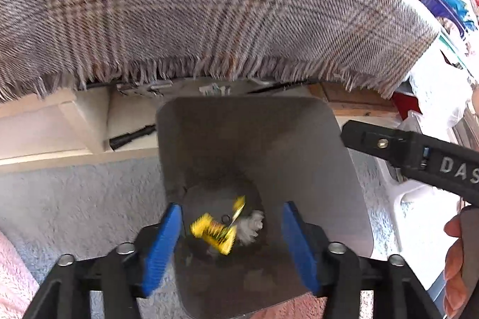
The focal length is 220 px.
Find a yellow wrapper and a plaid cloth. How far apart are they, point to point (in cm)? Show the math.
Yellow wrapper: pixel (219, 235), depth ≈ 15.3 cm
Plaid cloth: pixel (137, 3), depth ≈ 10.9 cm
Difference in the image plane ≈ 16.9 cm
Depth difference = 15.3 − 10.9 = 4.4 cm
Total distance = √(difference in the image plane² + depth difference²) = √(16.9² + 4.4²) = 17.5 cm
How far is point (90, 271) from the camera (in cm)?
6.1
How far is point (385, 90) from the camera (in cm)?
26.3
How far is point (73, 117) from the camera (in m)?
0.23
